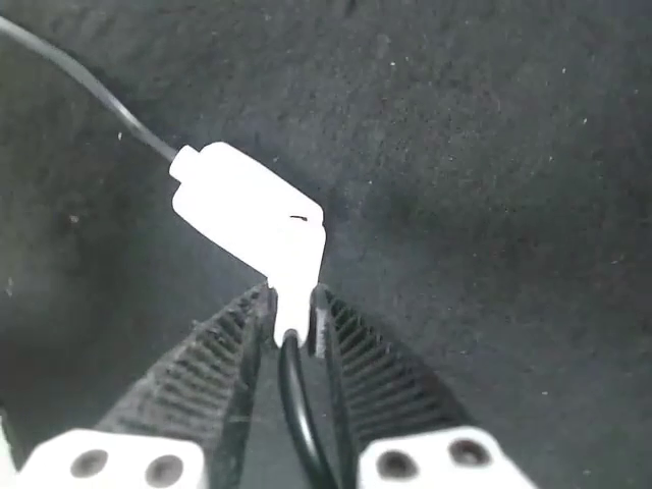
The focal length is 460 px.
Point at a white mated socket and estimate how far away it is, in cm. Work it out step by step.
Position in the image: (245, 204)
Edge pixels: (231, 254), (306, 196)
Size in the image = √((306 − 231)² + (254 − 196)²) = 95 px
True size ≈ 3.6 cm
Depth = focal length × true size / size in the image = 460 × 3.6 / 95 = 17.4 cm
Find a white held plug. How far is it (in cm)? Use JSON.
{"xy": [295, 285], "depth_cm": 13.5}
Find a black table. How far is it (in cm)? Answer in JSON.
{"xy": [489, 154], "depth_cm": 17.0}
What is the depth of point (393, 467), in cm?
7.6
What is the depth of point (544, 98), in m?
0.164
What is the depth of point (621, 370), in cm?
18.9
